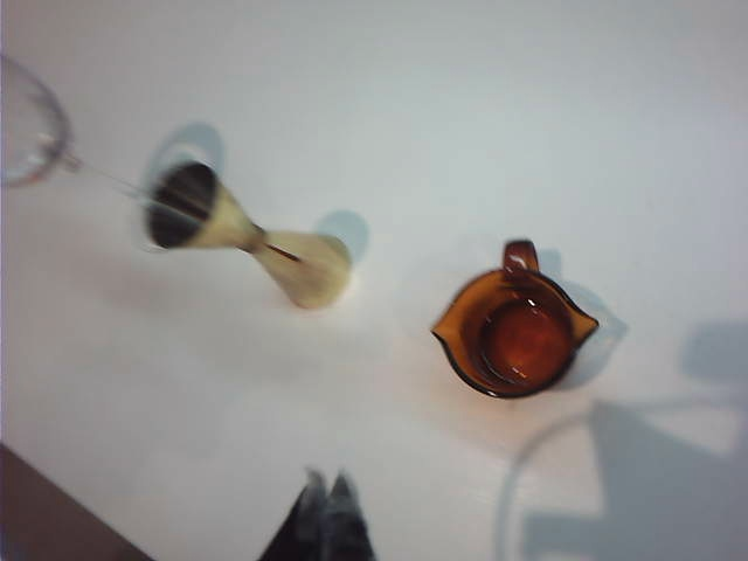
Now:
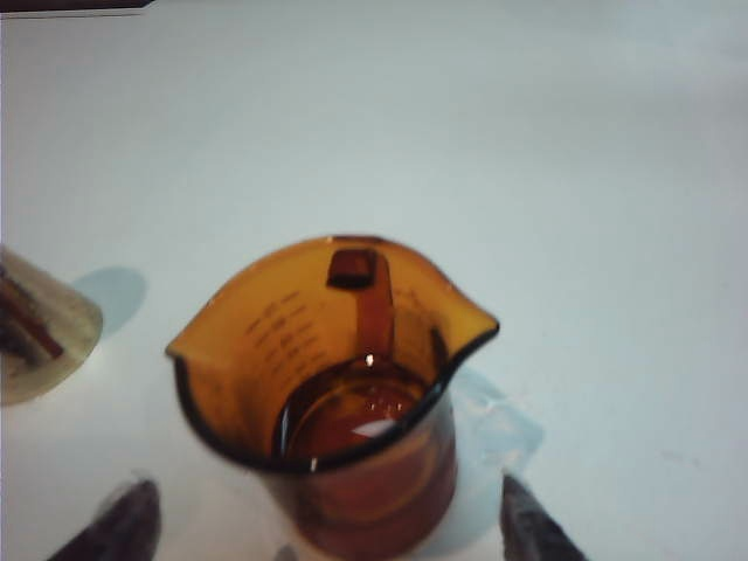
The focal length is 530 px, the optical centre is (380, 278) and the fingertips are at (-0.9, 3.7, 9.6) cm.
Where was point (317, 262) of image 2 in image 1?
[496, 276]
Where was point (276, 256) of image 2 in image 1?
[476, 279]
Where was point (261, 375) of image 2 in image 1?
[471, 323]
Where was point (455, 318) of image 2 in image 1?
[575, 316]
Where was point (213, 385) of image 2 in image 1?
[458, 345]
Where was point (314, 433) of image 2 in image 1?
[497, 333]
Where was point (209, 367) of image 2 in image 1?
[453, 334]
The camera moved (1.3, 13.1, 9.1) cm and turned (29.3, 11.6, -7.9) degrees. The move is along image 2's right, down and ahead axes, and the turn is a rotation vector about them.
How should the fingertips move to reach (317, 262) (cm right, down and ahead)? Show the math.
Match in image 1: (496, 276)
Lens distortion: small
Without the rotation = (496, 276) rotated by (-29.3, -11.6, 7.9) degrees = (372, 580)
Shift in y = 580 − 262 = 318 px
Pixels from centre = 580 − 278 = 302 px
Depth = (focal length × move down − pixels from centre × move ahead) ÷ shift = (530 × 13.1 − 302 × 9.1) ÷ 318 = (6943 − 2748.2) ÷ 318 = 4194.8 ÷ 318 = 13.2 cm
Right of the camera = (x − centre x) × depth ÷ focal length = (317 − 380) × 13.2 ÷ 530 = -1.6 cm
Down from the camera = (y − centre y) × depth ÷ focal length = (262 − 278) × 13.2 ÷ 530 = -0.4 cm
From the fingertips = (right, down, depth) − fingertips = (-1.6, -0.4, 13.2) − (-0.9, 3.7, 9.6) = (-0.7, -4.1, 3.6) cm
Between the fingers? no
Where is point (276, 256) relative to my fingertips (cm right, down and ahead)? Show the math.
Match in image 1: (476, 279)
Lens distortion: small
Without the rotation = (476, 279) rotated by (-29.3, -11.6, 7.9) degrees = (350, 582)
Shift in y = 582 − 256 = 326 px
Pixels from centre = 582 − 278 = 304 px
Depth = (focal length × move down − pixels from centre × move ahead) ÷ shift = (530 × 13.1 − 304 × 9.1) ÷ 326 = (6943 − 2766.4) ÷ 326 = 4176.6 ÷ 326 = 12.8 cm
Right of the camera = (x − centre x) × depth ÷ focal length = (276 − 380) × 12.8 ÷ 530 = -2.5 cm
Down from the camera = (y − centre y) × depth ÷ focal length = (256 − 278) × 12.8 ÷ 530 = -0.5 cm
From the fingertips = (right, down, depth) − fingertips = (-2.5, -0.5, 12.8) − (-0.9, 3.7, 9.6) = (-1.6, -4.2, 3.2) cm
Between the fingers? no
